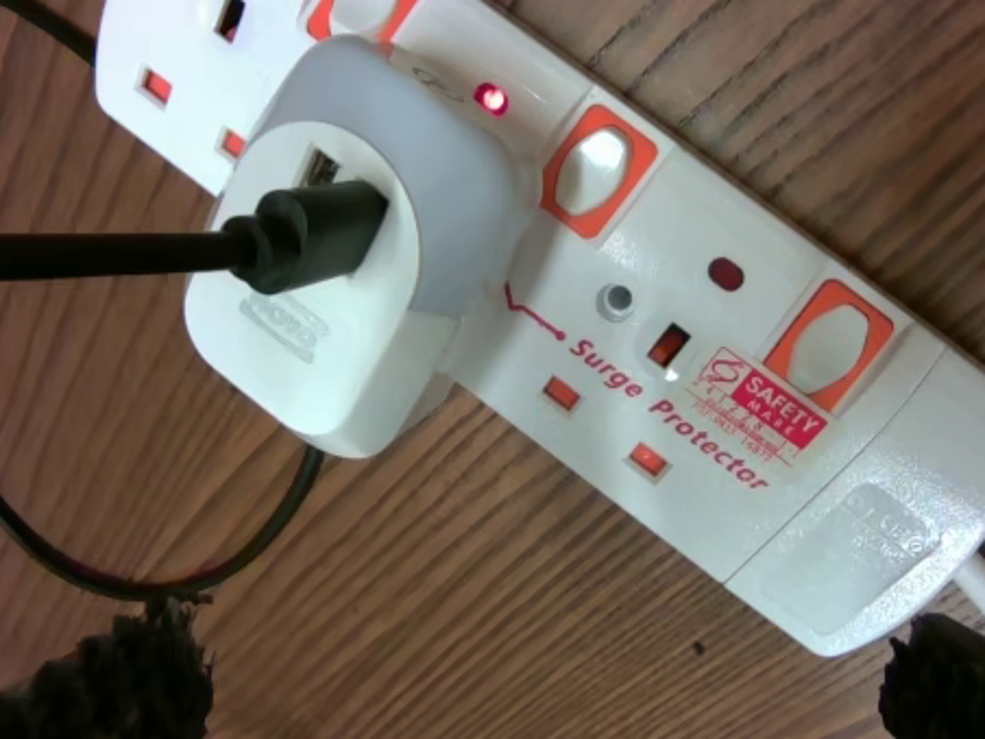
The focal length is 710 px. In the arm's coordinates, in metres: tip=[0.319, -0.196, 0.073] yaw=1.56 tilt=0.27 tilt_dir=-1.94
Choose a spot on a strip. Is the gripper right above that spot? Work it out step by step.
Strip: at (744, 413)
Going straight down, the gripper lands at: (632, 471)
Error right in the picture ≈ 0.021 m
Error up in the picture ≈ 0.015 m
Picture right, in the arm's axes = (cos(yaw), sin(yaw)) = (cos(1.56), sin(1.56)) = (0.011, 1.000)
Picture up, in the arm's axes = (-sin(yaw), cos(yaw)) = (-1.000, 0.011)
Move = error right × picture right + error up × picture up = 0.021 × (0.011, 1.000) + 0.015 × (-1.000, 0.011) = (-0.015, 0.021) m
New position = tip + move = (0.319, -0.196) + (-0.015, 0.021) = (0.304, -0.175) m
Length of the move = √((-0.015)² + 0.021²) = 0.026 m
Lined up (within 0.02 m)? 0.026 ≥ 0.02, so no
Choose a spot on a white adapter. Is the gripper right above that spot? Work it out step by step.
White adapter: at (334, 354)
Going straight down, the gripper lands at: (632, 471)
Error right in the picture ≈ -0.044 m
Error up in the picture ≈ 0.032 m
Picture right, in the arm's axes = (cos(yaw), sin(yaw)) = (cos(1.56), sin(1.56)) = (0.011, 1.000)
Picture up, in the arm's axes = (-sin(yaw), cos(yaw)) = (-1.000, 0.011)
Move = error right × picture right + error up × picture up = -0.044 × (0.011, 1.000) + 0.032 × (-1.000, 0.011) = (-0.032, -0.044) m
New position = tip + move = (0.319, -0.196) + (-0.032, -0.044) = (0.287, -0.240) m
Length of the move = √((-0.032)² + (-0.044)²) = 0.054 m
Lined up (within 0.02 m)? 0.054 ≥ 0.02, so no
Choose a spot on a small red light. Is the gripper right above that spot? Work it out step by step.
Small red light: at (493, 99)
Going straight down, the gripper lands at: (632, 471)
Error right in the picture ≈ -0.029 m
Error up in the picture ≈ 0.071 m
Picture right, in the arm's axes = (cos(yaw), sin(yaw)) = (cos(1.56), sin(1.56)) = (0.011, 1.000)
Picture up, in the arm's axes = (-sin(yaw), cos(yaw)) = (-1.000, 0.011)
Move = error right × picture right + error up × picture up = -0.029 × (0.011, 1.000) + 0.071 × (-1.000, 0.011) = (-0.071, -0.028) m
New position = tip + move = (0.319, -0.196) + (-0.071, -0.028) = (0.248, -0.224) m
Length of the move = √((-0.071)² + (-0.028)²) = 0.076 m
Lined up (within 0.02 m)? 0.076 ≥ 0.02, so no
